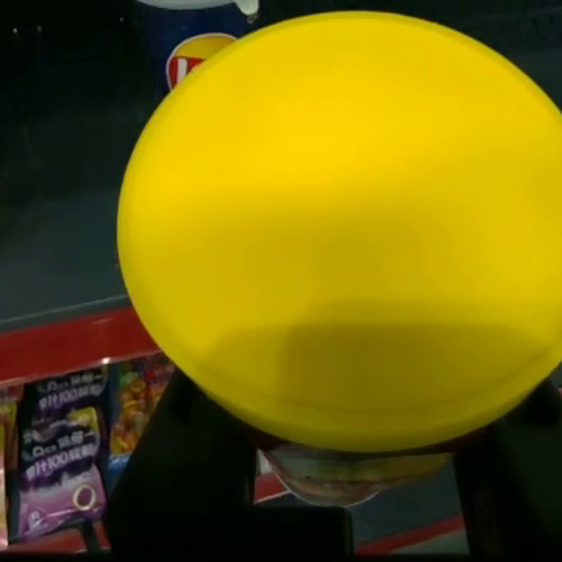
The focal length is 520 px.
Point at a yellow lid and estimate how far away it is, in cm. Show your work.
Pixel: (361, 227)
Edges: (199, 67), (525, 393)
Size in pixels = sqrt((525 - 199)^2 + (393 - 67)^2) = 461 px
Real size ≈ 5.8 cm
Distance = focal length * real size / size in pixels = 520 * 5.8 / 461 = 6.5 cm
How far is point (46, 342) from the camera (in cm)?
36.6
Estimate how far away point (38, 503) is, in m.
0.659
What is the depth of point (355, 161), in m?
0.063
